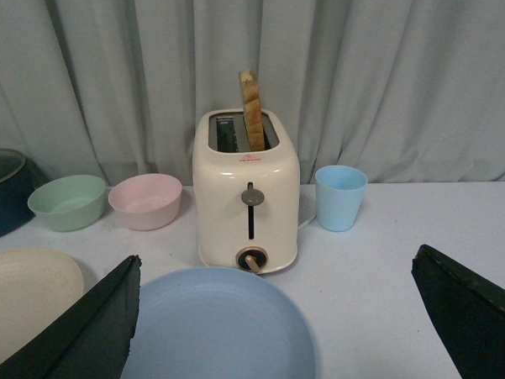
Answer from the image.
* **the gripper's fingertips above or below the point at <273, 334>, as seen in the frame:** above
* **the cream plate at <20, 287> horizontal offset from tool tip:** left by 28.5 centimeters
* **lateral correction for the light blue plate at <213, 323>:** left by 3.5 centimeters
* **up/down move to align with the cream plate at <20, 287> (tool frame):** down by 26.0 centimeters
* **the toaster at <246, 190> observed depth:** 36.0 centimeters
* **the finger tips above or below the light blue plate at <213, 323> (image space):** above
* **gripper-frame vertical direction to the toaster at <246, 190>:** down
